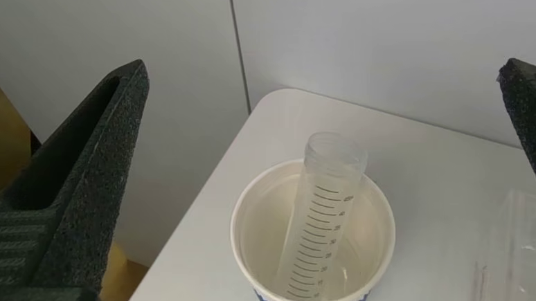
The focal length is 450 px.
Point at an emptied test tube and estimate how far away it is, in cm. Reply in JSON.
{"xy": [316, 207], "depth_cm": 25.0}
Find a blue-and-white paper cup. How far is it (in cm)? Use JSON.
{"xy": [264, 207], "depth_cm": 24.7}
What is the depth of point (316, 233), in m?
0.245
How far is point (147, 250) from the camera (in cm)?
102.7
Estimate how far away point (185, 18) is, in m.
0.412
